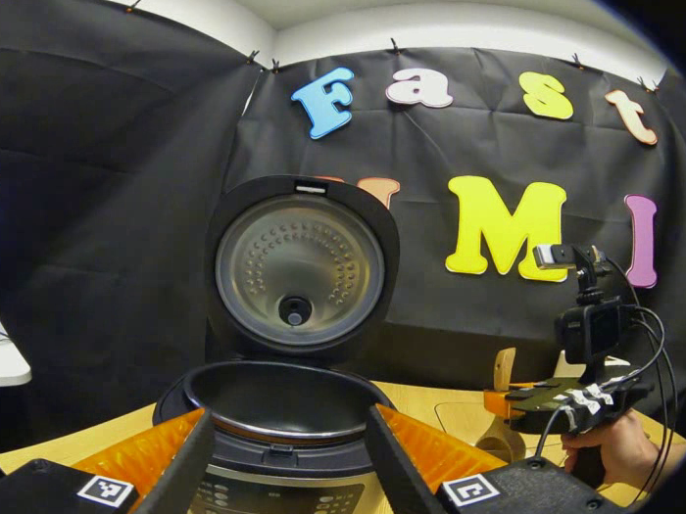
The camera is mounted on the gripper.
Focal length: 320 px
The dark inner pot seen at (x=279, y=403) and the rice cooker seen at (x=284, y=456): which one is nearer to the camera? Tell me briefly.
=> The rice cooker, it seems.
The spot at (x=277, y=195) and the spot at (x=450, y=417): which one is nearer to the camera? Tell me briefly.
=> The spot at (x=277, y=195), it seems.
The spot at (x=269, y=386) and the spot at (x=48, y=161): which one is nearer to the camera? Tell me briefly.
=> The spot at (x=269, y=386), it seems.
